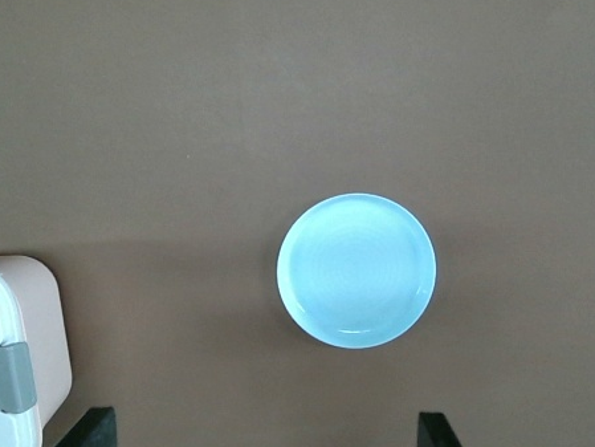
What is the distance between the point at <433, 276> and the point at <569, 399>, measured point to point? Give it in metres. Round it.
Estimated: 0.24 metres.
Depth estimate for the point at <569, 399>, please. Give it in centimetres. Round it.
Somewhere near 63 centimetres.
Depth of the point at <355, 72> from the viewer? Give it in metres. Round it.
The depth is 0.58 metres.
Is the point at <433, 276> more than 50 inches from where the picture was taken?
no
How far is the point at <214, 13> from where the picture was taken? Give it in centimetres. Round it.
The camera is 58 centimetres from the point at <214, 13>.
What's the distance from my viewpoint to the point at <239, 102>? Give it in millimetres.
Its depth is about 589 millimetres.
